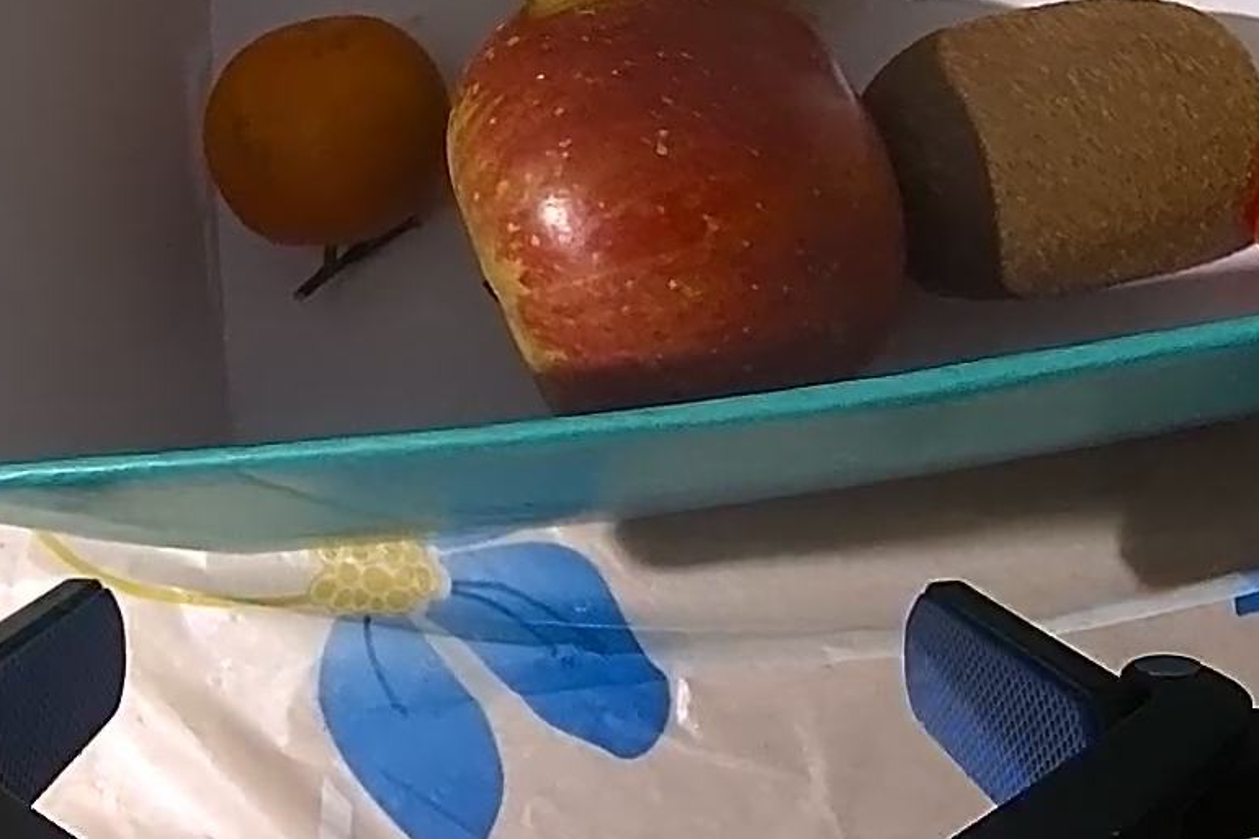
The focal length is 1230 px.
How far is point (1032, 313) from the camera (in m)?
0.183
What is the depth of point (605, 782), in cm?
19.1
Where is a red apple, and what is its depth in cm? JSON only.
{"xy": [674, 187], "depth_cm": 13.9}
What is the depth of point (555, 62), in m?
0.149
